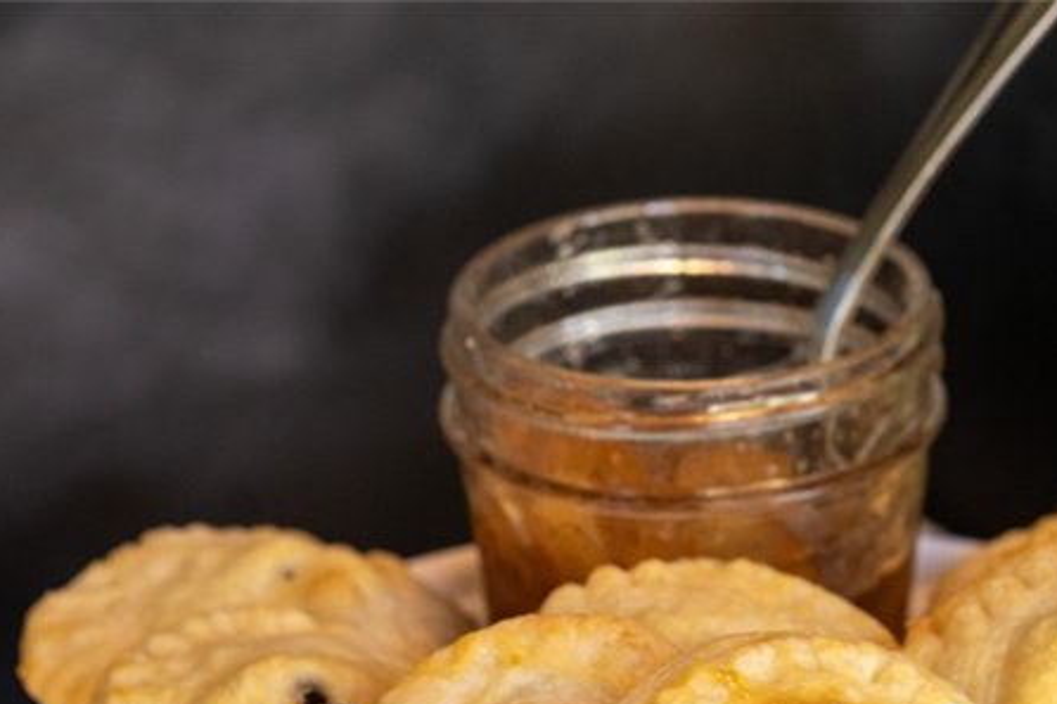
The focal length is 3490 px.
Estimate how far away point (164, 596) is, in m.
0.52
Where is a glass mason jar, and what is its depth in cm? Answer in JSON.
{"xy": [688, 399], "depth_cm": 48.8}
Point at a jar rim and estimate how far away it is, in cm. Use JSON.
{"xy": [676, 389], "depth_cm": 48.7}
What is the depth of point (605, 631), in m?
0.46
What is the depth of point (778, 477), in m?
0.50
